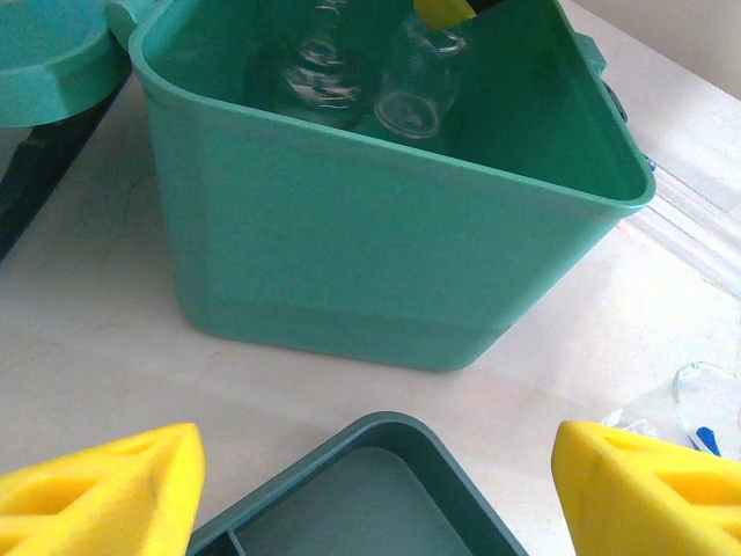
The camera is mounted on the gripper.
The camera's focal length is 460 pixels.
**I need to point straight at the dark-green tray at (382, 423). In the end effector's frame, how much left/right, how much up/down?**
0.002 meters right, 0.051 meters down

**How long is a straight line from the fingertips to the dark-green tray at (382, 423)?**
0.080 meters

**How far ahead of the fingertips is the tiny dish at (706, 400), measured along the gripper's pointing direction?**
0.137 meters

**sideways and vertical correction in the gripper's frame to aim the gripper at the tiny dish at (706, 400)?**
0.192 meters right, 0.105 meters down

